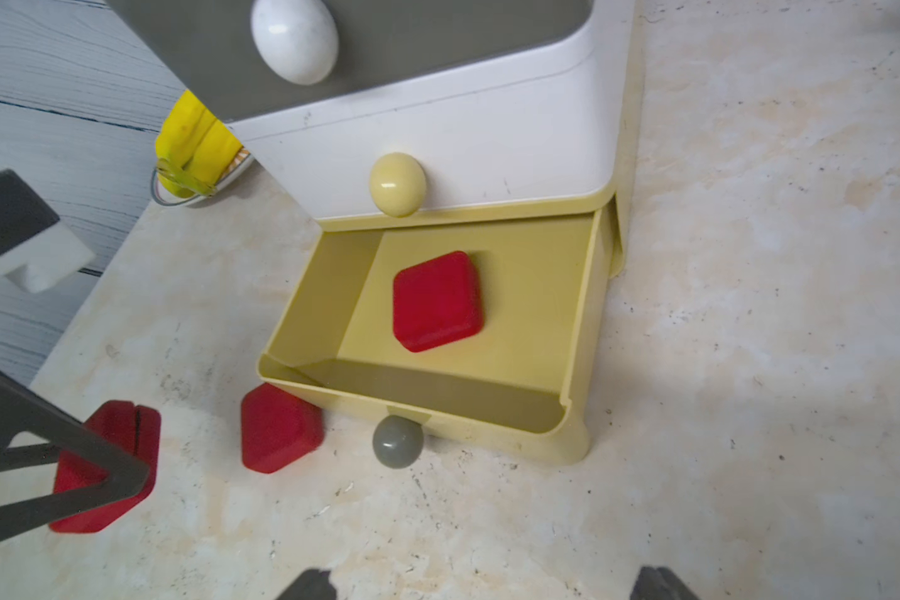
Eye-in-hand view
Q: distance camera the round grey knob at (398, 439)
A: 8.9 in
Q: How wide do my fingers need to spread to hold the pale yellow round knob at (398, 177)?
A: 1.1 in
